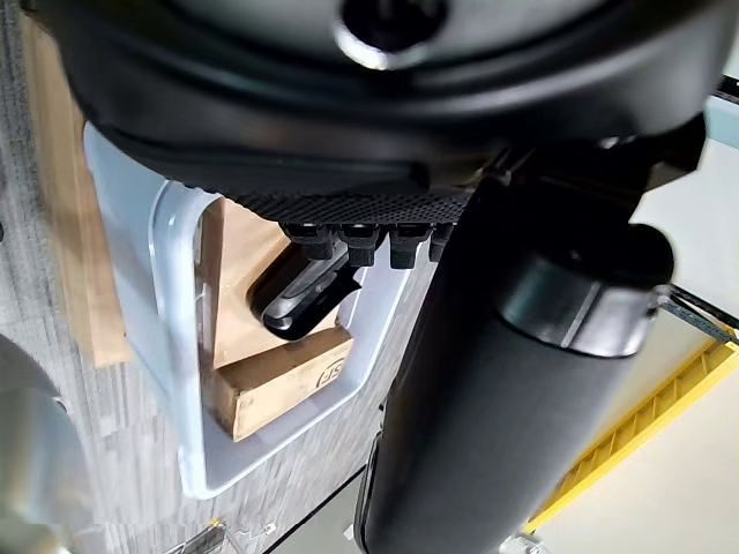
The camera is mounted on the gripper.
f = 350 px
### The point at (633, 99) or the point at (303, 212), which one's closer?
point at (633, 99)

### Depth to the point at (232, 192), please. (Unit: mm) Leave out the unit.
68

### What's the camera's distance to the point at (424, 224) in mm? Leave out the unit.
125

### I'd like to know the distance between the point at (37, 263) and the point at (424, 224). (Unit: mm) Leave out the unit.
752

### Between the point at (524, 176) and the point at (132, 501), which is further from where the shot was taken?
point at (132, 501)

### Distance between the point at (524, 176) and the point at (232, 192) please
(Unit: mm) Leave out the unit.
53

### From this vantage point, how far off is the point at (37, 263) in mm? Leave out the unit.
581

